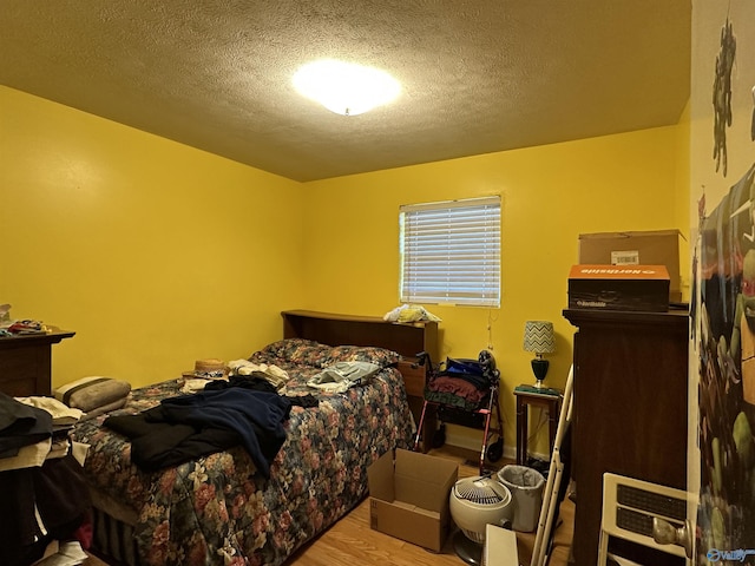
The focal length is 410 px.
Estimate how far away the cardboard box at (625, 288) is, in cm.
126.8
